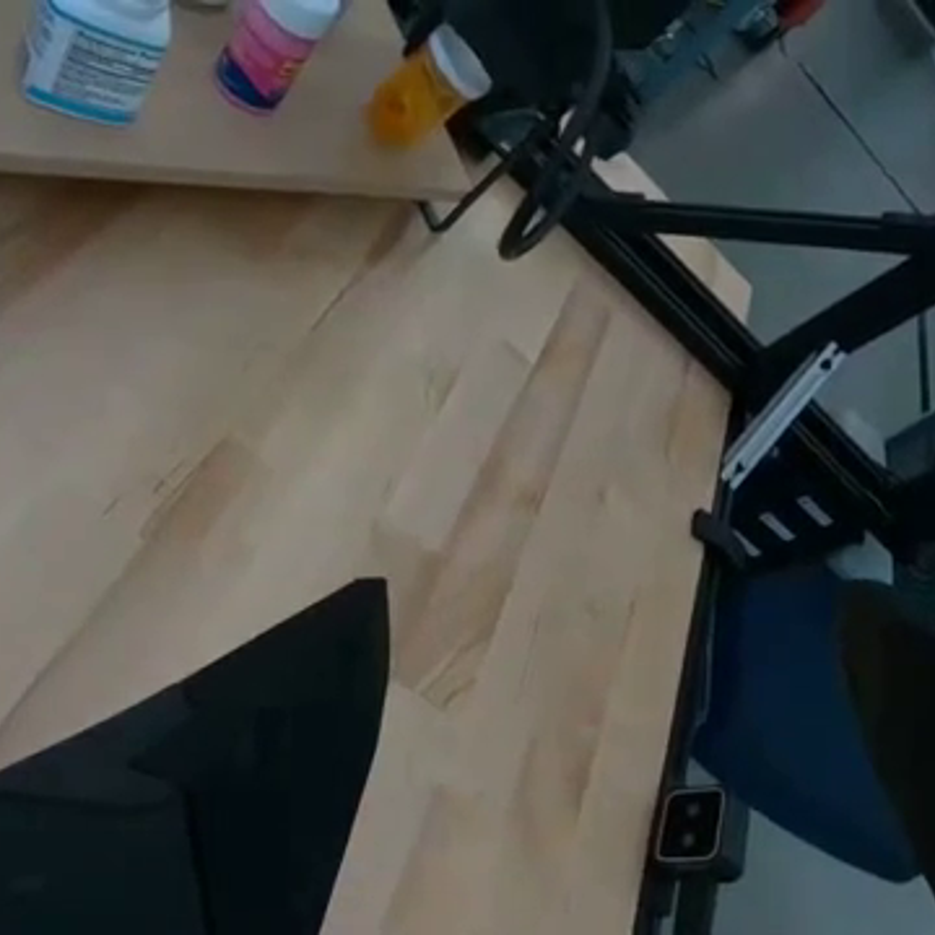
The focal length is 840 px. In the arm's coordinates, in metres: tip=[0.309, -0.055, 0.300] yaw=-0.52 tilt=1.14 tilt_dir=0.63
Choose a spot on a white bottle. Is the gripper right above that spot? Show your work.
White bottle: at (99, 40)
Spot straight below the gripper: (1, 907)
Error right in the picture ≈ -0.099 m (as if seen from straight overhead; perspective puts the point's pixel right of the landing spot)
Error up in the picture ≈ 0.319 m
Picture right, in the arm's axes = (cos(yaw), sin(yaw)) = (cos(-0.52), sin(-0.52)) = (0.868, -0.497)
Picture up, in the arm's axes = (-sin(yaw), cos(yaw)) = (0.497, 0.868)
Move = error right · picture right + error up · picture up = -0.099 · (0.868, -0.497) + 0.319 · (0.497, 0.868) = (0.073, 0.326) m
Target = tip + move = (0.309, -0.055) + (0.073, 0.326) = (0.382, 0.271) m
Length of the move = √(0.073² + 0.326²) = 0.334 m
Lined up (within 0.02 m)? 0.334 ≥ 0.02, so no
